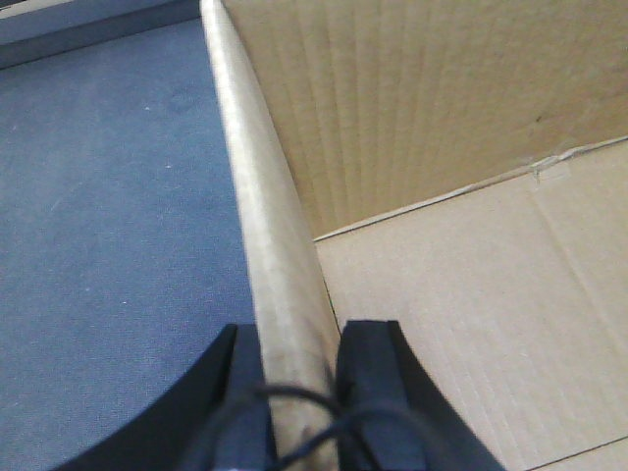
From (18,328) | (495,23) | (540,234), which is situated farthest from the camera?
(18,328)

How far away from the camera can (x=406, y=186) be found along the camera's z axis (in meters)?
0.295

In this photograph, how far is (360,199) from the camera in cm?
29.3

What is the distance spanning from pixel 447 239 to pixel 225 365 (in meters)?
0.244

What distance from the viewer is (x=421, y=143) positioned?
262mm

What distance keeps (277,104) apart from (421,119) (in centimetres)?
8.8

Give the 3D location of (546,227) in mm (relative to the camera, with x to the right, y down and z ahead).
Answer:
(154, 8, 308)

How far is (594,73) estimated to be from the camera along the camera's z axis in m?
0.251

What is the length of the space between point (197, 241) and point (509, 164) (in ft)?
1.115

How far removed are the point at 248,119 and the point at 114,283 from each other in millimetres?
464

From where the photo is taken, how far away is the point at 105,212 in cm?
59.8

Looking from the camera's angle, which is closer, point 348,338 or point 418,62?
point 348,338

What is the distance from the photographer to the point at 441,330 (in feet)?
0.935

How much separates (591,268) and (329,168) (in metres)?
0.174

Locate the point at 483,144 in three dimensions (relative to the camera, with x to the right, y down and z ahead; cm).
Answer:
(10.4, -4.0, 28.0)

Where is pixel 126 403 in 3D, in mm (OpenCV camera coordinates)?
(-163, 175, 449)

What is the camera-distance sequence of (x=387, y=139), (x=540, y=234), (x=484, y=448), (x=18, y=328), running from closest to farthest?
(x=484, y=448) < (x=387, y=139) < (x=540, y=234) < (x=18, y=328)

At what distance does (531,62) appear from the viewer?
228 mm

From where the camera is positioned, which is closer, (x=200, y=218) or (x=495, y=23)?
(x=495, y=23)

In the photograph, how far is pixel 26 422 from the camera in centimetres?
45.1

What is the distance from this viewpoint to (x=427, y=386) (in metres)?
0.082

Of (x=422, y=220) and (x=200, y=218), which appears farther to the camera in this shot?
(x=200, y=218)
